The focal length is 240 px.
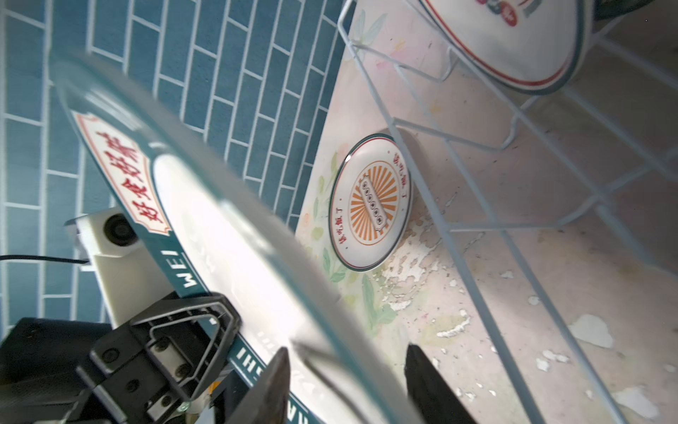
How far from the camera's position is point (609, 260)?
0.15m

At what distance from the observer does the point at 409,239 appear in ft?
0.94

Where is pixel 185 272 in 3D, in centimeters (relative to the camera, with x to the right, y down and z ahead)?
(-9.2, 2.7, 13.8)

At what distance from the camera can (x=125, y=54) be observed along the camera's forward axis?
0.38 meters

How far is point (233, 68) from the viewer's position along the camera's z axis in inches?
17.84

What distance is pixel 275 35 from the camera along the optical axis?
1.536 feet

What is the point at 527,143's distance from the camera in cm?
19.7

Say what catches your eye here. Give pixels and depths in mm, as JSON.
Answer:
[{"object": "orange sunburst", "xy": [384, 182], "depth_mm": 329}]

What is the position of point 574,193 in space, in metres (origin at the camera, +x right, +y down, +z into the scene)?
(0.162, -0.020, 0.169)

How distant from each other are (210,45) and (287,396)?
1.759ft

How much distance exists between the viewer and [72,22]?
34.4cm

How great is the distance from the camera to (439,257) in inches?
9.84

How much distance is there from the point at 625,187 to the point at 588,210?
2.1cm

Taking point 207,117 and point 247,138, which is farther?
point 247,138

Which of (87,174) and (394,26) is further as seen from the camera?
(87,174)

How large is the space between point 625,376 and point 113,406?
0.30 meters

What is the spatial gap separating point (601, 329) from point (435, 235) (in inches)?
5.32

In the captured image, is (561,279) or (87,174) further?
(87,174)
